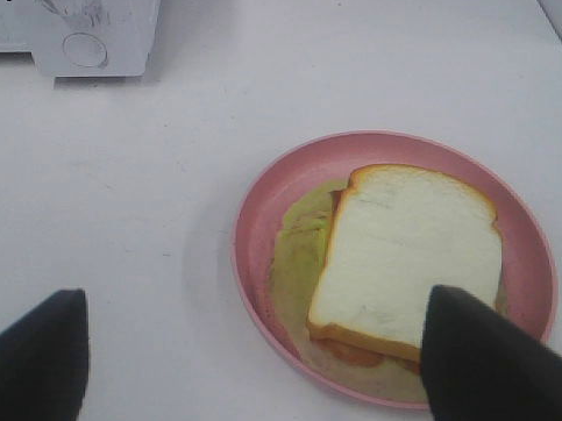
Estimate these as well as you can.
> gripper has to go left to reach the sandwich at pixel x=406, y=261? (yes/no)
no
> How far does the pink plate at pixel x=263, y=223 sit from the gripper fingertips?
296 mm
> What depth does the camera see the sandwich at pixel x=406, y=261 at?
355 mm
